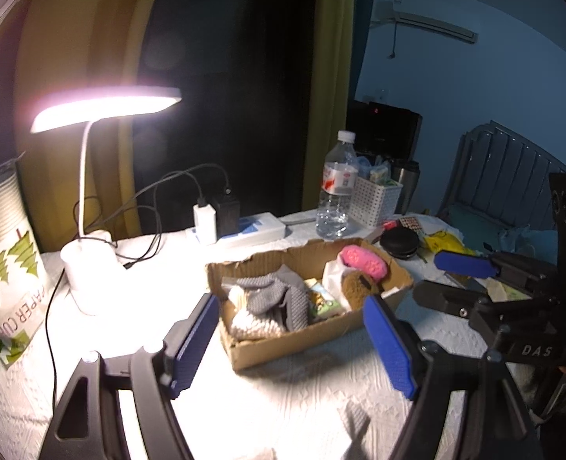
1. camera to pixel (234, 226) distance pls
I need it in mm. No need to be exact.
424
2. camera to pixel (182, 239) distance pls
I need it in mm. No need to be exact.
435
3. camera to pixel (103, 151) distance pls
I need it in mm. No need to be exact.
382
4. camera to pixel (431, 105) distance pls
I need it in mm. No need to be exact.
1611
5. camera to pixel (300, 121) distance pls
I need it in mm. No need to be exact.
997
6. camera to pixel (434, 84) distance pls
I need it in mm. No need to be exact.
1515
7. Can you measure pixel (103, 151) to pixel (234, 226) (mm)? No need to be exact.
336
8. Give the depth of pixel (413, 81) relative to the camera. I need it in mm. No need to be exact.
1605
